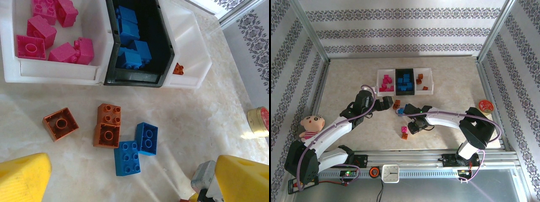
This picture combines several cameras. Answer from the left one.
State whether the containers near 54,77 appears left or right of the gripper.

left

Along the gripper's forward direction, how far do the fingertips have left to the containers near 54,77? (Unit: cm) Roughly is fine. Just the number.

13

